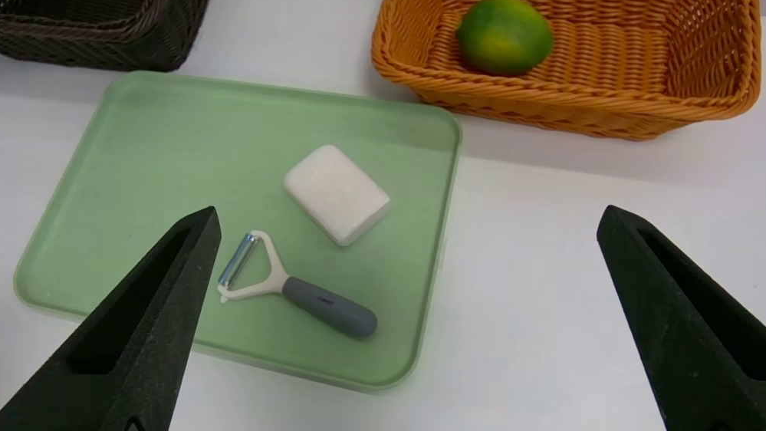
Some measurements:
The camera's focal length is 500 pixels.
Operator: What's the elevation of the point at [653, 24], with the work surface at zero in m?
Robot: around 0.020 m
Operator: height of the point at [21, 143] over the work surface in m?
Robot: around 0.000 m
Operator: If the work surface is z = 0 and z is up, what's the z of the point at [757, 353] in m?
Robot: around 0.322 m
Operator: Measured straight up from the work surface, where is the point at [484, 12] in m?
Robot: around 0.079 m
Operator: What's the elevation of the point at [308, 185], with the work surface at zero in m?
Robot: around 0.028 m
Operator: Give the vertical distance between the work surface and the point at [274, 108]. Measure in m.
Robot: around 0.000 m
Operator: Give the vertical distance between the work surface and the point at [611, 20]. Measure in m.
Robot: around 0.019 m
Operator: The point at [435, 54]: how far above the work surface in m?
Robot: around 0.016 m
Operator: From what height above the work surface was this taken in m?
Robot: around 0.408 m
